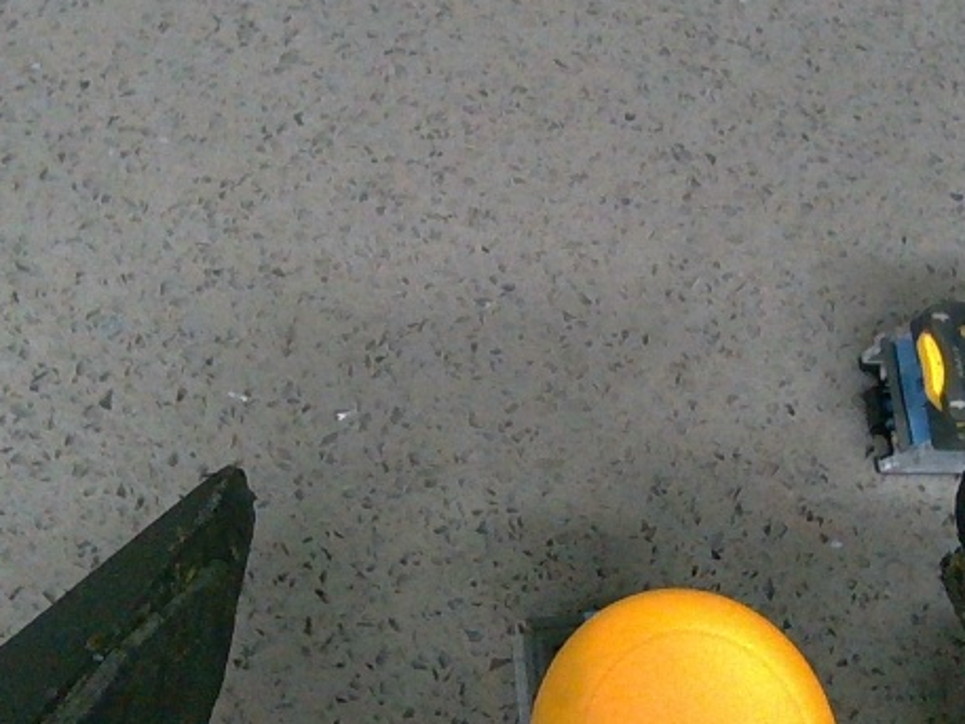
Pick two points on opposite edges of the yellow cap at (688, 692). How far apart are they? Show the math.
Actual span ≈ 3.4 cm
Edge pixels: (537, 692), (824, 692)
Span in the image = 824 - 537 = 287 px
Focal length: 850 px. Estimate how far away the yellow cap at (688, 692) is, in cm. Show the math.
Depth = focal length · actual span / span in the image = 850 · 3.4 / 287 = 10.1 cm
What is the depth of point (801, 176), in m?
0.225
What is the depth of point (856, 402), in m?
0.200
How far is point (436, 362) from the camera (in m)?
0.194
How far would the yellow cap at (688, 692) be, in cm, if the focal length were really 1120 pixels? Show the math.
Depth = focal length · actual span / span in the image = 1120 · 3.4 / 287 = 13.3 cm
